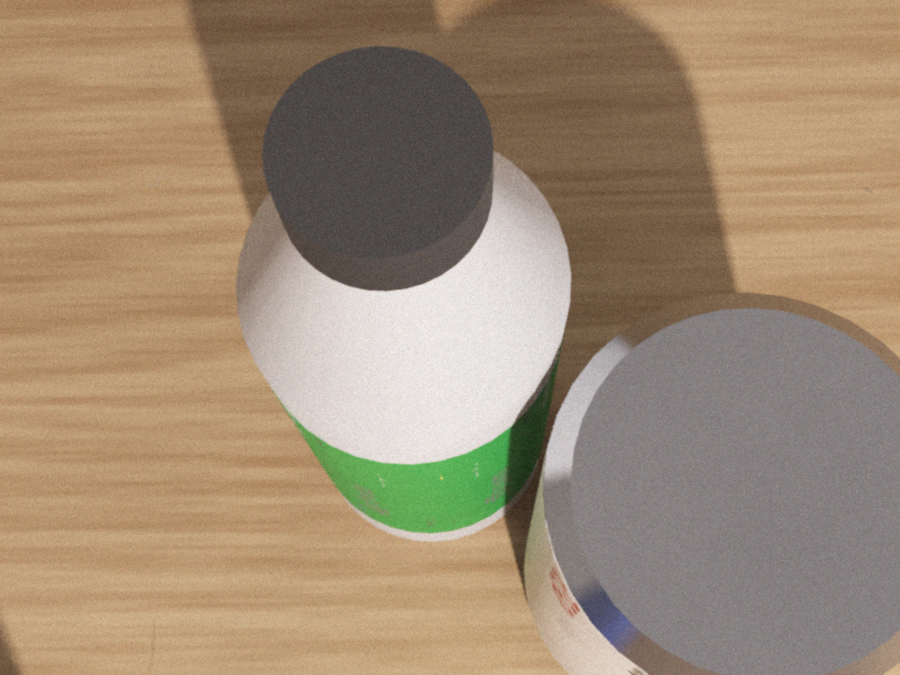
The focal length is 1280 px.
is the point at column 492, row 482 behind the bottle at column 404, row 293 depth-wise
yes
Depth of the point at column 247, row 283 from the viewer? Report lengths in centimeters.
20.8 cm
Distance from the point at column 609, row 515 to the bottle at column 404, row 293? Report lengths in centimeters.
4.9 cm
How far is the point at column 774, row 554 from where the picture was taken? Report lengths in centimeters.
19.5 cm
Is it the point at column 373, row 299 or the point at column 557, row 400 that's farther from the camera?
the point at column 557, row 400
